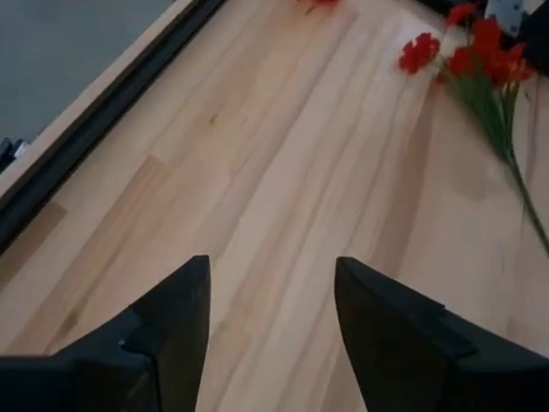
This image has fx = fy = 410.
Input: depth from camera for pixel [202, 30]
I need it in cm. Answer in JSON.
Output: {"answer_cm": 42}
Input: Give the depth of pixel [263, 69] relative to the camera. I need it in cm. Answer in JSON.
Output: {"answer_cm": 42}
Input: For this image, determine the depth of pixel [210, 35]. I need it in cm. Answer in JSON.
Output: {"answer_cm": 42}
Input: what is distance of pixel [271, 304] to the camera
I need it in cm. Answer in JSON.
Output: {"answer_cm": 31}
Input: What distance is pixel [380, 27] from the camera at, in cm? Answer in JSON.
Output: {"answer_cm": 52}
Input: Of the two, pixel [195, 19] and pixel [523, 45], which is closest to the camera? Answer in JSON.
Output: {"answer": "pixel [195, 19]"}
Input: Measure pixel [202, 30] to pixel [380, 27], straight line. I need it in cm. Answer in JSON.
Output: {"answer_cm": 23}
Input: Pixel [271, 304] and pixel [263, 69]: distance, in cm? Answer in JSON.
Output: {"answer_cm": 24}
